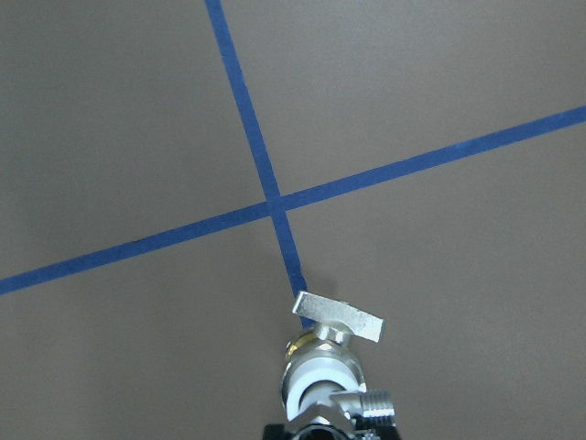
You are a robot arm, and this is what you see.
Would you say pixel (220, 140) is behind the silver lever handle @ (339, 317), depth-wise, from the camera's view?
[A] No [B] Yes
[B] Yes
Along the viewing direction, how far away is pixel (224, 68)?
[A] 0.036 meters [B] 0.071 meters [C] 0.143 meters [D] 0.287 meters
[D] 0.287 meters
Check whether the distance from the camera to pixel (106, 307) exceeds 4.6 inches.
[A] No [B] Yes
[B] Yes
